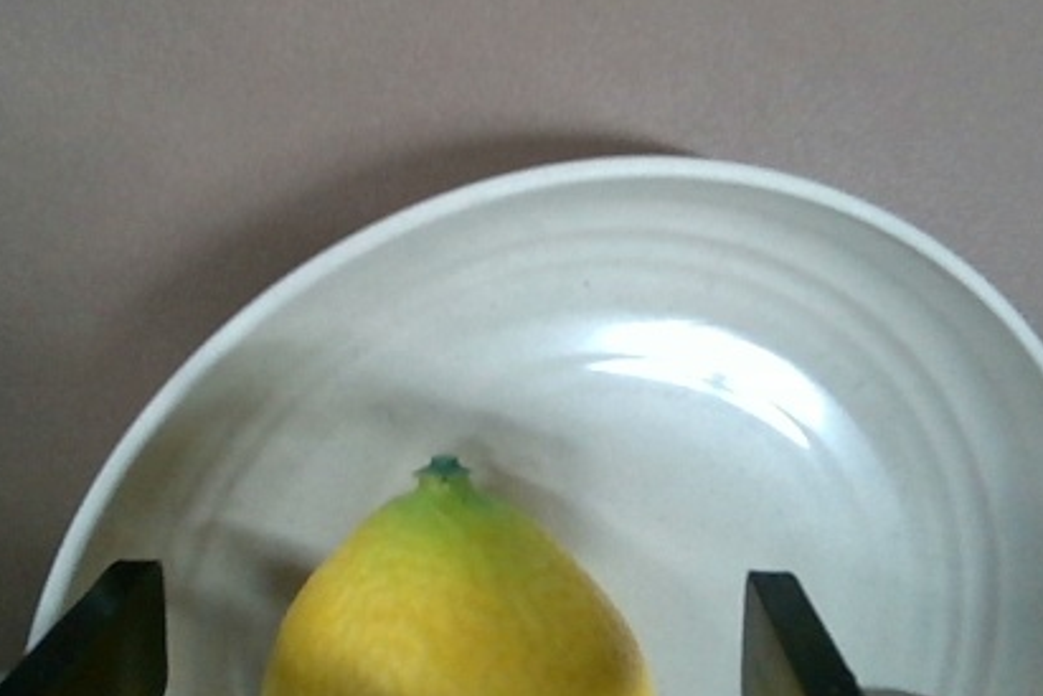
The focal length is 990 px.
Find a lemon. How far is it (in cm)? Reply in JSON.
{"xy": [455, 666], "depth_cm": 13.0}
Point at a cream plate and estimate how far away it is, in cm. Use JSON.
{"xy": [917, 384], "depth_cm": 18.1}
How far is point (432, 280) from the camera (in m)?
0.160
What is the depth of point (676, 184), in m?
0.158
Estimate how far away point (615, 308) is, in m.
0.172
